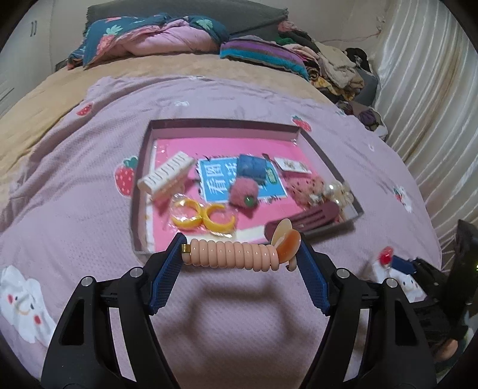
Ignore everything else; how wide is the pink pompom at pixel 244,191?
3.4 centimetres
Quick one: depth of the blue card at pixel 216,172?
26.5 centimetres
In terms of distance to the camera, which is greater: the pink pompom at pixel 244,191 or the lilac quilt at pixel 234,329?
the pink pompom
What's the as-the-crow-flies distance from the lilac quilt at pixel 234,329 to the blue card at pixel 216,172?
20.4 centimetres
